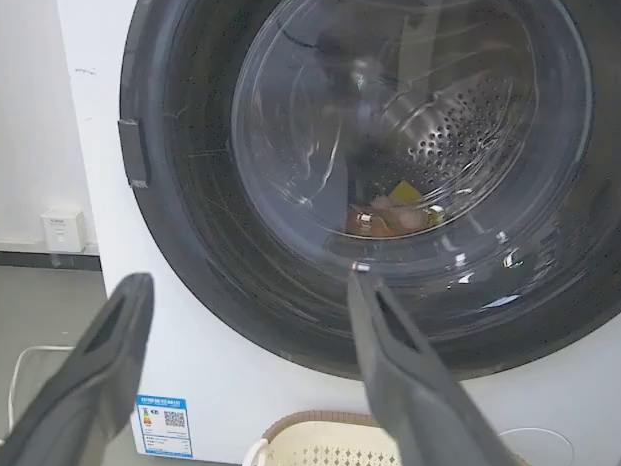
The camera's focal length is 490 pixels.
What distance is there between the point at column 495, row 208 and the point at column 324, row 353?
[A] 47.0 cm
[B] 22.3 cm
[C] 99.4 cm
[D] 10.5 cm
B
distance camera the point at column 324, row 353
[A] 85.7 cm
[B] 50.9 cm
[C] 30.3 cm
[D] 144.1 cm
B
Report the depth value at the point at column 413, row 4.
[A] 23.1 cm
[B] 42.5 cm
B
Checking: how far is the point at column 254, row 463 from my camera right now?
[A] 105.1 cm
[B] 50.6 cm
B
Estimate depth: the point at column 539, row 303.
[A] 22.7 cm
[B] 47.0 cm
B
